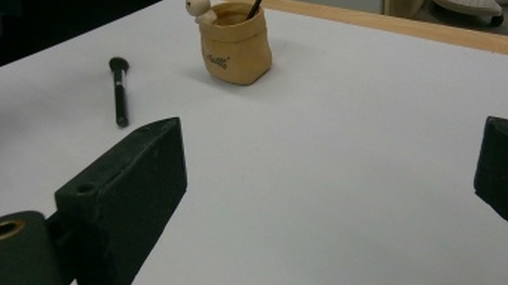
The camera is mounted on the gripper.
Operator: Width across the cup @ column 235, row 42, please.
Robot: Somewhere near 7.3 centimeters.
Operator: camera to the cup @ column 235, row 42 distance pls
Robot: It's about 35.1 centimeters away.
